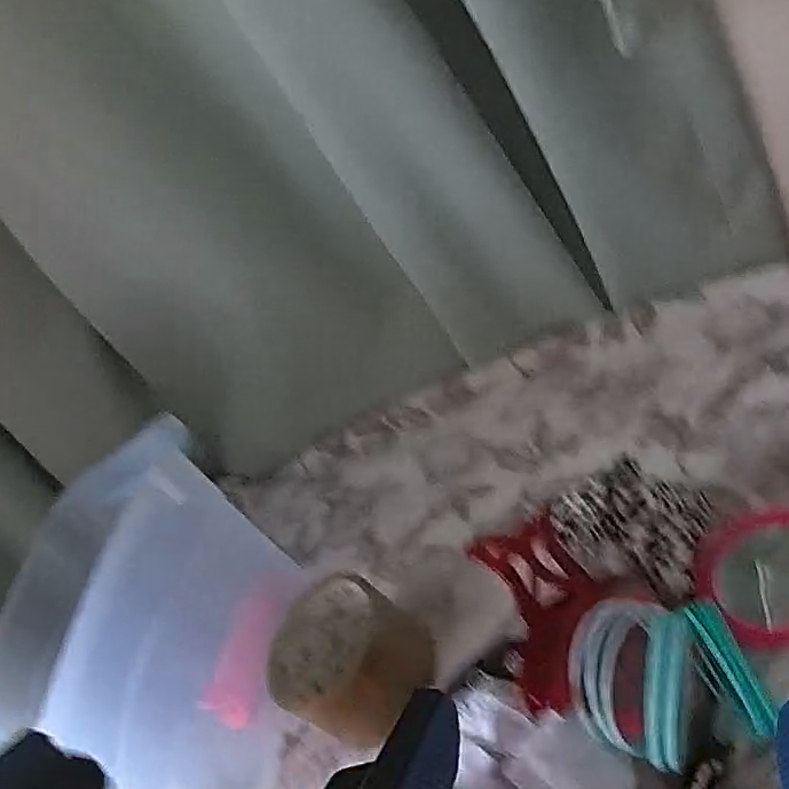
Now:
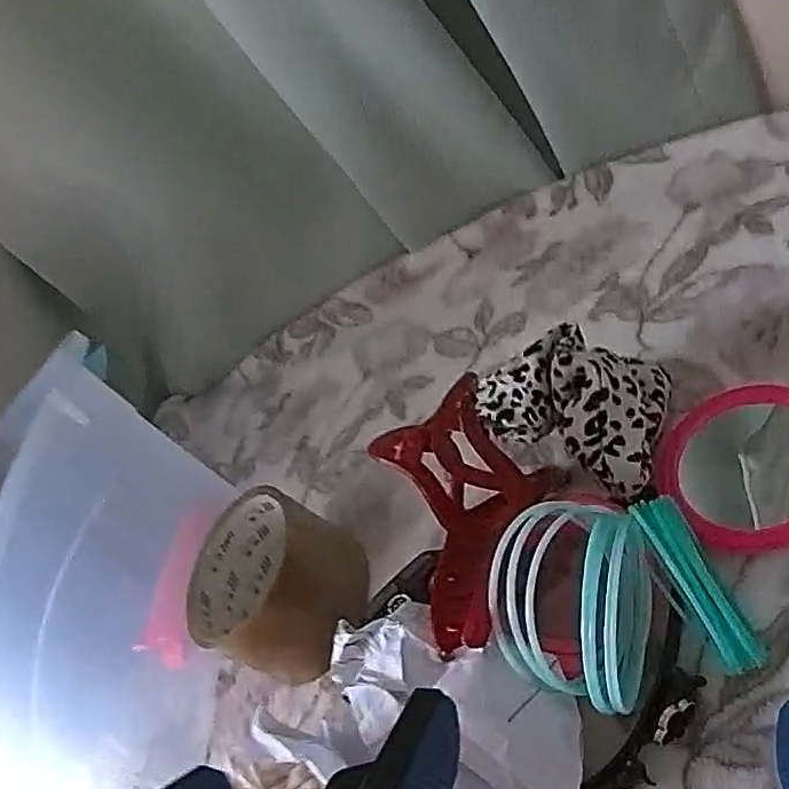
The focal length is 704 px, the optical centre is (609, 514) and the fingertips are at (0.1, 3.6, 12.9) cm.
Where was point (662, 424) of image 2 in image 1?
[702, 540]
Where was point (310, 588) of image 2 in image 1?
[381, 662]
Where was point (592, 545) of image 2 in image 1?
[653, 639]
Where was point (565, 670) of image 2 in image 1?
[628, 736]
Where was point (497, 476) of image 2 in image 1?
[570, 579]
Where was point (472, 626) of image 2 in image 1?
[553, 699]
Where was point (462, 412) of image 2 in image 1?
[540, 526]
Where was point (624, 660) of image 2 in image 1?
[673, 728]
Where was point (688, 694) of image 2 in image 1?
[720, 757]
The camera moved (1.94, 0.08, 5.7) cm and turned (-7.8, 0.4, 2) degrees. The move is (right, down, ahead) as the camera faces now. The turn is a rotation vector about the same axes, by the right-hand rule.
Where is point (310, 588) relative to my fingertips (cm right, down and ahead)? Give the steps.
Same point in image 1: (381, 662)
Lens distortion: too large to triangulate
Depth: about 29.5 cm
Right of the camera: about -13.4 cm
Down from the camera: about 3.3 cm
Offset = (right, down, depth) - fingertips = (-13.4, 3.3, 29.5) - (0.1, 3.6, 12.9) = (-13.5, -0.3, 16.6) cm
Between the fingers? no
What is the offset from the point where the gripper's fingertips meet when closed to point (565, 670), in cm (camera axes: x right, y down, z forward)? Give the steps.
Same point in image 1: (628, 736)
Lens distortion: small
Without the rotation = (628, 736) rotated by (7.8, -0.4, -2) degrees = (628, 634)
Disparity in x = 628 - 565 = 63 px
Pixels from centre = 628 - 609 = 19 px
Depth = (focal length * move right - pixels from centre * move ahead) / disparity = (704 * 1.94 - 19 * 5.7) / 63 = (1365.76 - 108.3) / 63 = 1257.46 / 63 = 20.0 cm
Right of the camera = (x - centre x) * depth / focal length = (565 - 609) * 20.0 / 704 = -1.2 cm
Down from the camera = (y - centre y) * depth / focal length = (670 - 514) * 20.0 / 704 = 4.4 cm
Offset = (right, down, depth) - fingertips = (-1.2, 4.4, 20.0) - (0.1, 3.6, 12.9) = (-1.3, 0.8, 7.1) cm
Between the fingers? no
